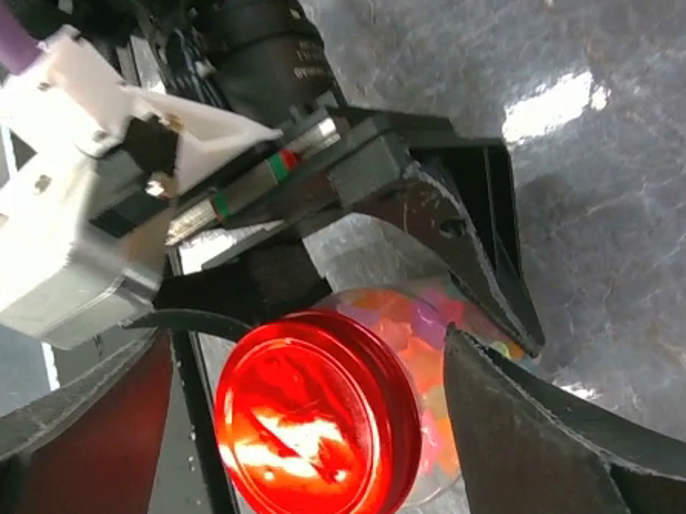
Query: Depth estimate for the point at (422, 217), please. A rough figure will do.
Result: 17 centimeters
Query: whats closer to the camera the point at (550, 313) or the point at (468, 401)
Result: the point at (468, 401)
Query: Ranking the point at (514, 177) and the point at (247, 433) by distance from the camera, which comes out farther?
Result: the point at (514, 177)
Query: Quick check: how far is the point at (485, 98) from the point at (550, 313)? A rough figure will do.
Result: 10 centimeters
